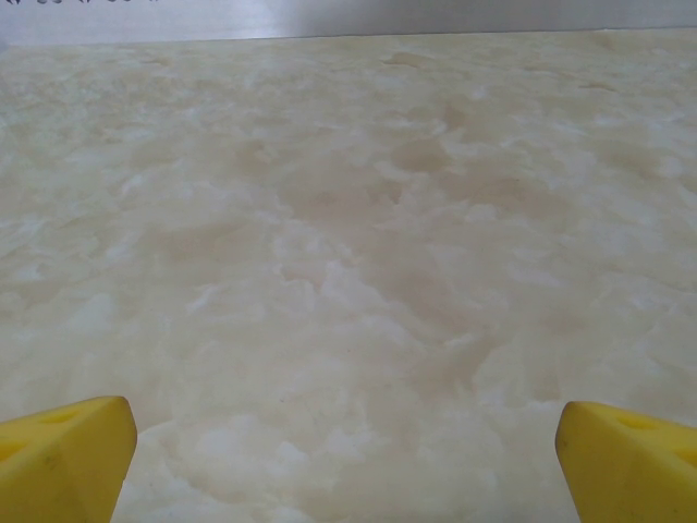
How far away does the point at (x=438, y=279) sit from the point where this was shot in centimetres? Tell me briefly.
20.5 cm or so.

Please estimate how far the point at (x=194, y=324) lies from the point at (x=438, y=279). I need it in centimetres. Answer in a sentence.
It comes to 11.4 cm.

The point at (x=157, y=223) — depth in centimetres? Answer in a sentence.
I'd estimate 23.3 cm.

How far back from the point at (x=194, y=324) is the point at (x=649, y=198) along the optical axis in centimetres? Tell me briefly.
Around 5.5 cm, I think.

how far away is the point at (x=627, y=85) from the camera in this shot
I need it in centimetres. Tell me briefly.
33.5 cm from the camera.

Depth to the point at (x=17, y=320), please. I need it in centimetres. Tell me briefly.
19.1 cm or so.

